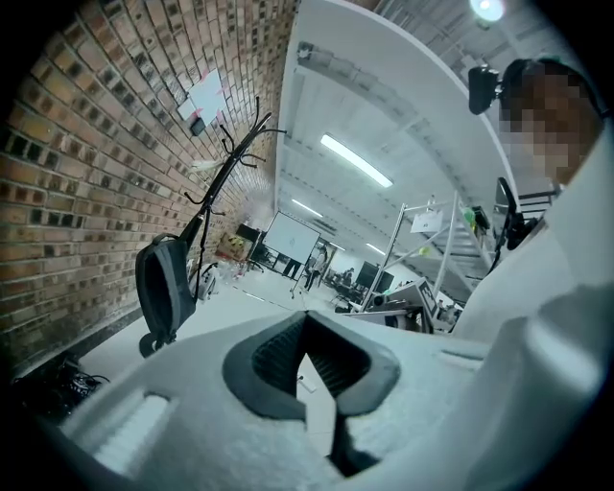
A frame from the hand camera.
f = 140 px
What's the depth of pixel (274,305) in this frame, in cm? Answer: 243.7cm
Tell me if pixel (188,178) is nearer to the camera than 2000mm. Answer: yes
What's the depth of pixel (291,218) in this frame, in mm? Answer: 3378mm
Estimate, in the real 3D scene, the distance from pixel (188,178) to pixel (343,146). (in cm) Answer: 166.8cm
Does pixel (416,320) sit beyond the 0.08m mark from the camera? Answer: yes
